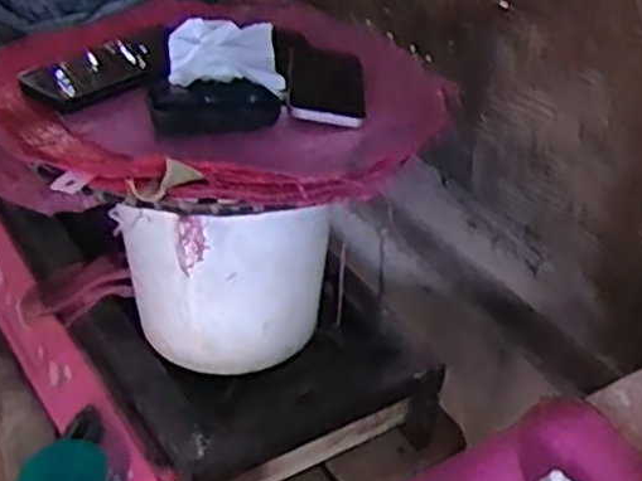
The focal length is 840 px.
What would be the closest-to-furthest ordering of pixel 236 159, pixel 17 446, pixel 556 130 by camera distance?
1. pixel 236 159
2. pixel 17 446
3. pixel 556 130

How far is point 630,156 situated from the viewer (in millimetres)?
1025

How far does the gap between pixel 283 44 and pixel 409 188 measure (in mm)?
475

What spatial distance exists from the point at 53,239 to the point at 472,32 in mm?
635

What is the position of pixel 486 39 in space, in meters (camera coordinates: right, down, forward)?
(0.226, -0.275, 1.149)

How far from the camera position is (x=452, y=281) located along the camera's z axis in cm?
117.2

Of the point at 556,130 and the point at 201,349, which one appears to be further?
the point at 556,130

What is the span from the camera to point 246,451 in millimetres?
771

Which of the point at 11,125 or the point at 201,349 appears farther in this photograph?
the point at 201,349

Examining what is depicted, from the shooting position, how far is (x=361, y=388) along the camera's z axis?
0.86 meters

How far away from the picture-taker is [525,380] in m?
1.06

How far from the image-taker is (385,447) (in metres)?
0.99

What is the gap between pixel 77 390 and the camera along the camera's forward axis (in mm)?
958

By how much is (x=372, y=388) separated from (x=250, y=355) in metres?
0.13

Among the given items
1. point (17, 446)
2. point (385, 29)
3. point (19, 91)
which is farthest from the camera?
point (385, 29)

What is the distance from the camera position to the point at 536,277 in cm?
107.6

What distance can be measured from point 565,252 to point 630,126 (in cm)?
20.8

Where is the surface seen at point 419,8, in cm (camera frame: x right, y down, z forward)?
(14.8, -34.8, 126.9)

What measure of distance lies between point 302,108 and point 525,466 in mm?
366

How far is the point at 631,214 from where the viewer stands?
3.408 ft

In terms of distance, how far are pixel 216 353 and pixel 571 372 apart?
0.43m

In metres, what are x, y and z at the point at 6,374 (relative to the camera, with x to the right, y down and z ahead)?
(-0.396, 0.171, 1.087)

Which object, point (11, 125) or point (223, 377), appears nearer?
point (11, 125)
